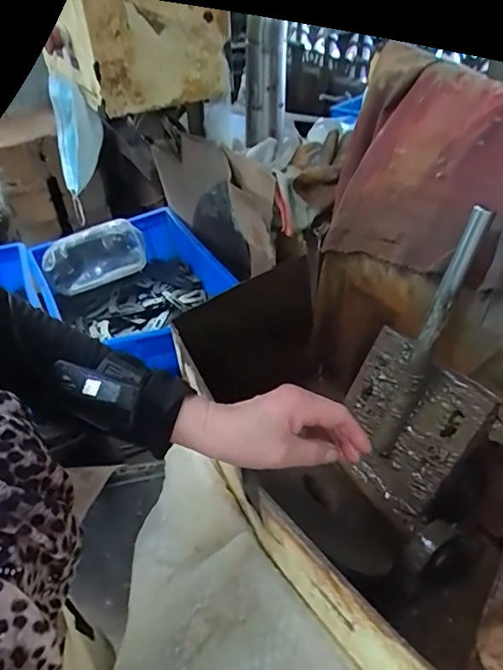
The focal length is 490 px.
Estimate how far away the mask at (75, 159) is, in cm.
74.2
